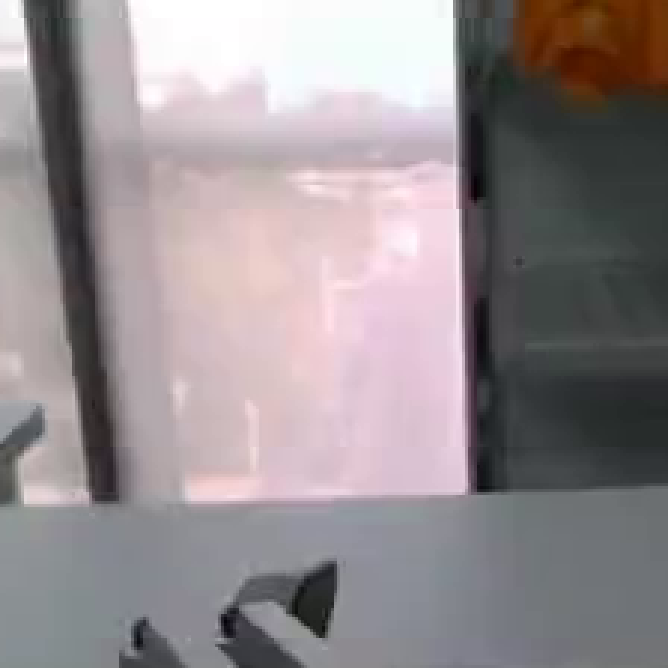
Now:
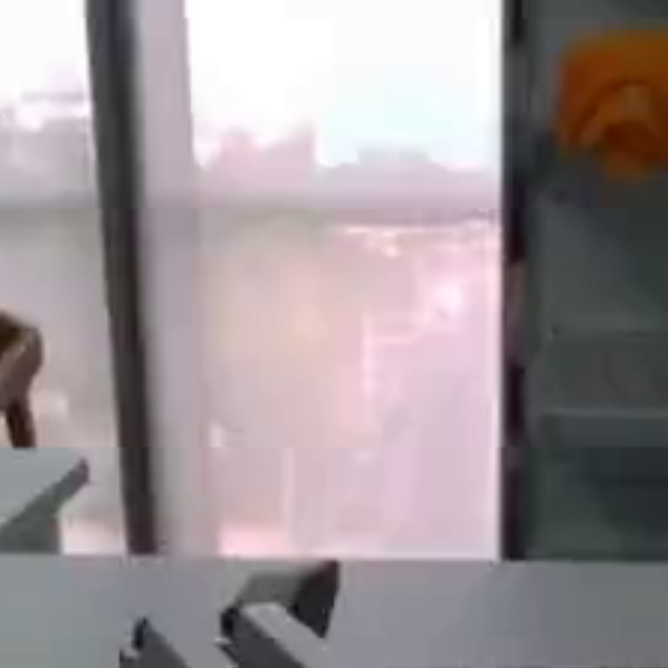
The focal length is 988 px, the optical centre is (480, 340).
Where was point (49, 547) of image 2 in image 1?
[6, 499]
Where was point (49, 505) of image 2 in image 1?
[4, 457]
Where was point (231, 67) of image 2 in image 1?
[172, 5]
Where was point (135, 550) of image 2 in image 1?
[98, 497]
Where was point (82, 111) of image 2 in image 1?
[19, 60]
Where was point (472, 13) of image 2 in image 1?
out of view
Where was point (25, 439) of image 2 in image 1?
out of view
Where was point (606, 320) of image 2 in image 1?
[569, 253]
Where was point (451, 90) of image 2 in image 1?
[403, 23]
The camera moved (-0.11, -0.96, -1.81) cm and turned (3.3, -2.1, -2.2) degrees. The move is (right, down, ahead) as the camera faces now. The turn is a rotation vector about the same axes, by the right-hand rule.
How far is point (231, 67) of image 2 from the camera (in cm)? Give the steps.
Same point in image 1: (172, 5)
Lens distortion: small
Corrected for the turn = (172, 5) rotated by (-3.3, 2.1, 2.2) degrees = (228, 60)
Parallax in y = 60 - 67 = -7 px, too small to triangulate
Depth by eye ≈ 171.7 cm
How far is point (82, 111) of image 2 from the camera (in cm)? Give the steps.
Same point in image 1: (19, 60)
Lens distortion: small
Corrected for the turn = (19, 60) rotated by (-3.3, 2.1, 2.2) degrees = (78, 108)
Parallax in x = 78 - 82 = -4 px, too small to triangulate
Depth by eye ≈ 177.0 cm
